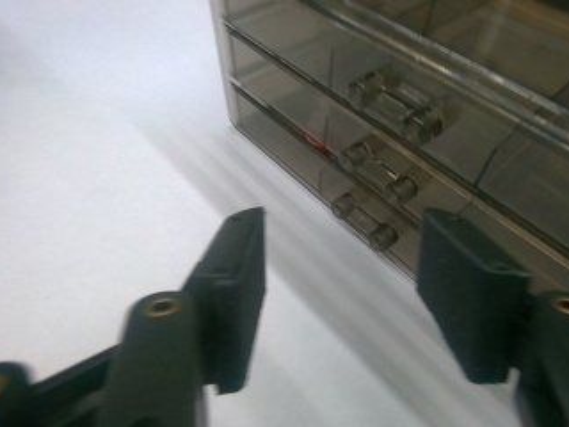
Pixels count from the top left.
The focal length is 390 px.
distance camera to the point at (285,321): 0.176 m
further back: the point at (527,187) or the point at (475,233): the point at (527,187)
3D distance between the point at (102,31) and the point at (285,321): 0.293 m
